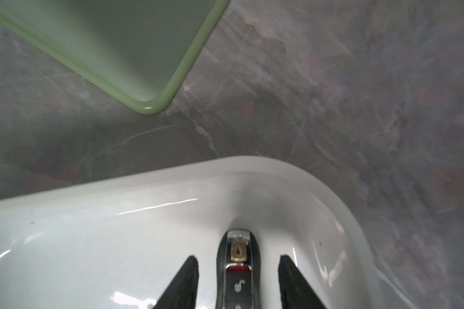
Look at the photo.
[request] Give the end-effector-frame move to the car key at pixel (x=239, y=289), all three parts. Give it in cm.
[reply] Right: 0.4 cm, down: 2.9 cm, forward: 0.7 cm.
